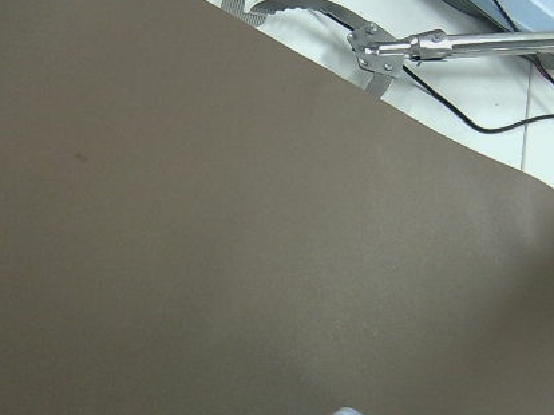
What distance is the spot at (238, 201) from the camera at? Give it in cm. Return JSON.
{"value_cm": 26.6}
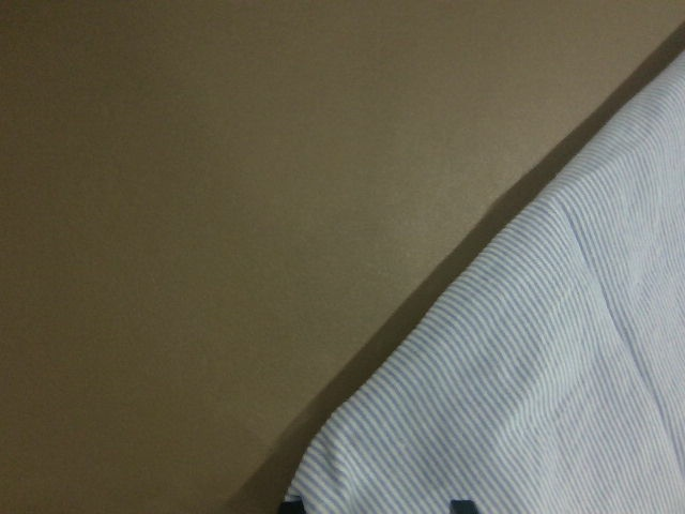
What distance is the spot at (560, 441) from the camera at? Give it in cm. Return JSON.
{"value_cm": 18.5}
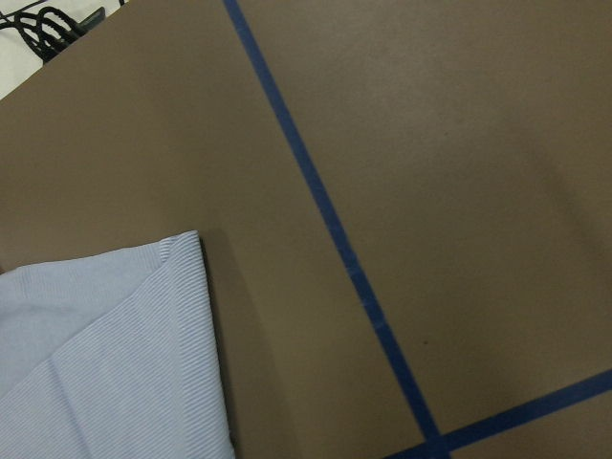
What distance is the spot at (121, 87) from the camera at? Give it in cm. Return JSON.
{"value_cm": 36.6}
